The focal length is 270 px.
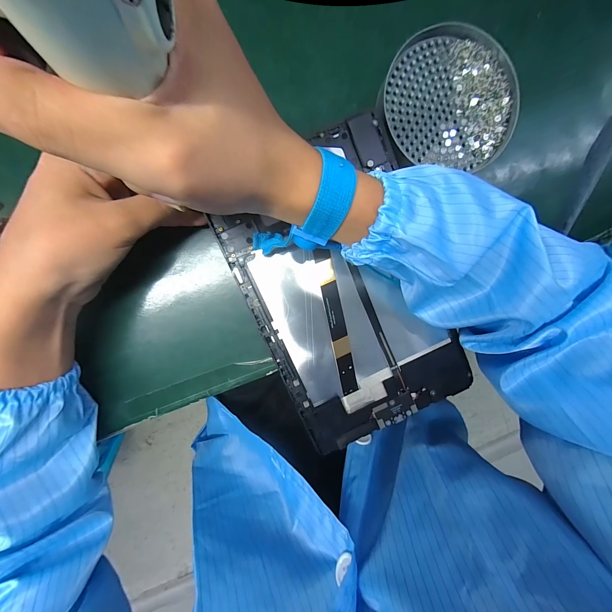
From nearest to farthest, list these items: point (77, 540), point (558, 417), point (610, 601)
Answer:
1. point (610, 601)
2. point (558, 417)
3. point (77, 540)

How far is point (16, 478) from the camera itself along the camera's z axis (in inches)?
6.99

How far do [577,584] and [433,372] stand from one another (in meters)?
0.129

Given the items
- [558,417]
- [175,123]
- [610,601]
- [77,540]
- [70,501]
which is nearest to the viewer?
[175,123]

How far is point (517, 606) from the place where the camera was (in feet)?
0.458

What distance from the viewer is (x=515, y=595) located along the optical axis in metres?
0.143

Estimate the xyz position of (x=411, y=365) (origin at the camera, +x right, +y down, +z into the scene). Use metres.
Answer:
(0.091, 0.051, 0.229)

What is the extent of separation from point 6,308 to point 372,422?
0.841ft

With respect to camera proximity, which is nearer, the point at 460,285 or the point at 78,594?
the point at 460,285

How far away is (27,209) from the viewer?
148mm

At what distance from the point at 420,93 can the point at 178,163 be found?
9.20 inches

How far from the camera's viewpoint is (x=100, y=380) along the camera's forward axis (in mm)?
229

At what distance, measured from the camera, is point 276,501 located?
0.256 m

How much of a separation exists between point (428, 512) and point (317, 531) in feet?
0.293

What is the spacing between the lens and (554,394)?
6.53 inches

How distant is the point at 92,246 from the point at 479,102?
31.0cm

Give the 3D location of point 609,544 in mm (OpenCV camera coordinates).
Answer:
(150, 118, 131)

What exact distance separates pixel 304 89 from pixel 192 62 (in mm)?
177

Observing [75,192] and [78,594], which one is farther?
[78,594]

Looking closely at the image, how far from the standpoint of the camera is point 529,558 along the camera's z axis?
15.0 cm

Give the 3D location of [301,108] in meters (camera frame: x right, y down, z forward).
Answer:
(-0.003, -0.164, 0.220)

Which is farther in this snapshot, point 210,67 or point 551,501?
point 551,501

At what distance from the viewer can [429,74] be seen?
0.219 m
